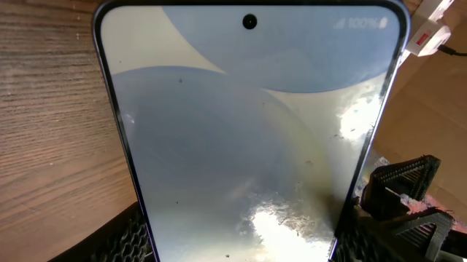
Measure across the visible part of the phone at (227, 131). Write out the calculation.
Real size ≈ 7.8 cm
Edge pixels: (118, 131), (376, 131)
Apparent size = 376 − 118 = 258 px
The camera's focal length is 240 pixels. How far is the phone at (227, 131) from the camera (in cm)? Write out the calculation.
Distance from the camera = focal length × real size ÷ apparent size = 240 × 7.8 ÷ 258 = 7.3 cm
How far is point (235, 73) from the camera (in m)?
0.063
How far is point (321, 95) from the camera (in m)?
0.065
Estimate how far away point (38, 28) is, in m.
0.116
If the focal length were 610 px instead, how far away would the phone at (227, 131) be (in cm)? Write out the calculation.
Distance from the camera = focal length × real size ÷ apparent size = 610 × 7.8 ÷ 258 = 18.4 cm
